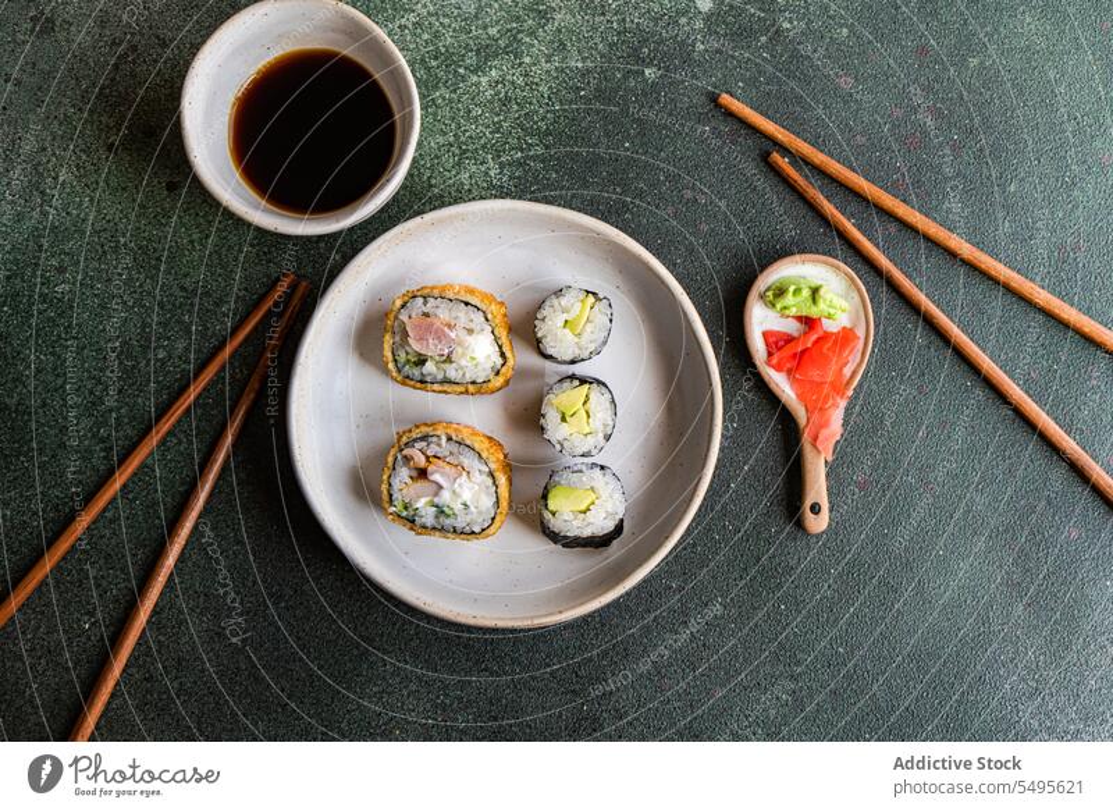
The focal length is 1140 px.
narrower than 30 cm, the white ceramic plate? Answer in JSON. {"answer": true}
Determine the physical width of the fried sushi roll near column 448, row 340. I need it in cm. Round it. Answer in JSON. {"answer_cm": 5}
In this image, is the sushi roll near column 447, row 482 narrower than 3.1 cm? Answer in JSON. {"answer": false}
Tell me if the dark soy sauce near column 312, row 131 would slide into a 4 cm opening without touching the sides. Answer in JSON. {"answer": false}
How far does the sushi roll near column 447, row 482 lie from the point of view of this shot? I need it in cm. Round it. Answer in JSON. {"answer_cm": 44}
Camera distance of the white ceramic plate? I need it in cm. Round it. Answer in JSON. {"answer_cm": 47}
